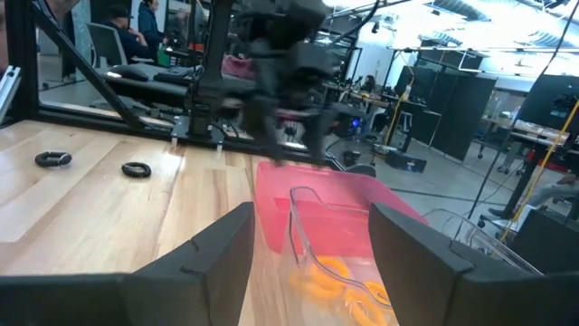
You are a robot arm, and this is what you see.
* **claw alignment to the box @ 335,244:** right 2.3 inches, down 7.7 inches
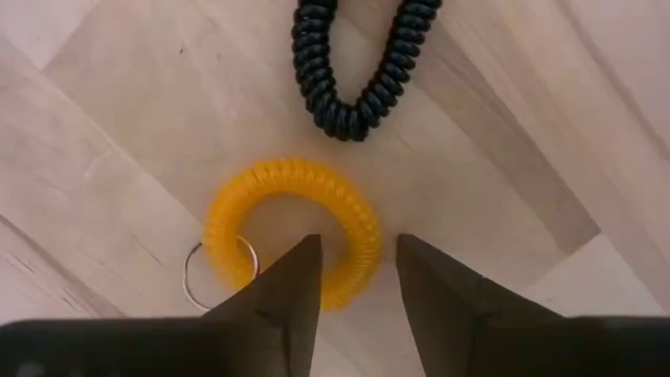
* **claw alignment to the black keychain @ 360,63:** left 0.1 inches, up 2.2 inches
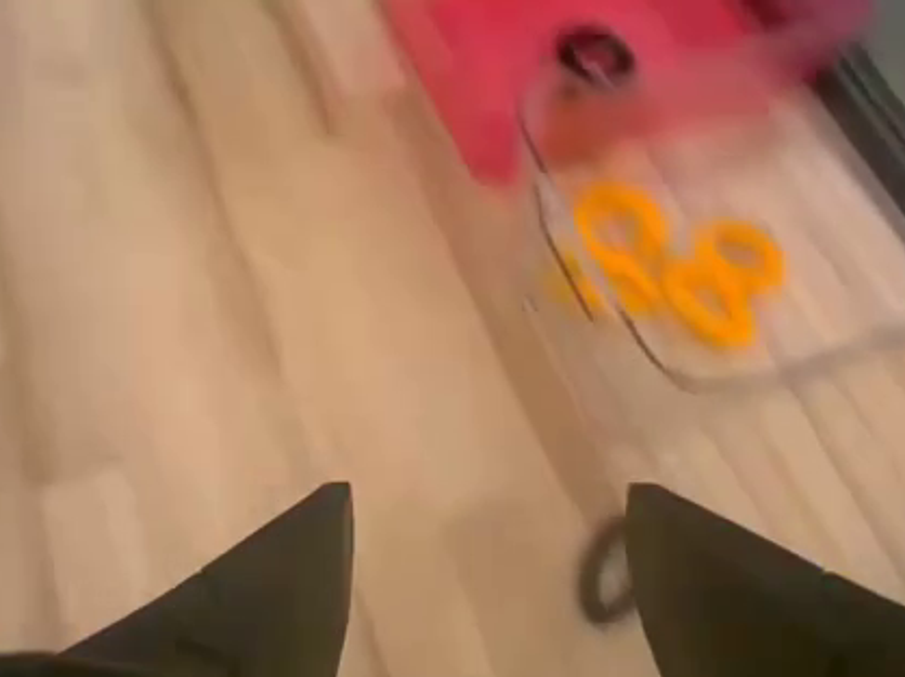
* **claw alignment to the black spring keychain:** right 3.0 inches, down 5.9 inches
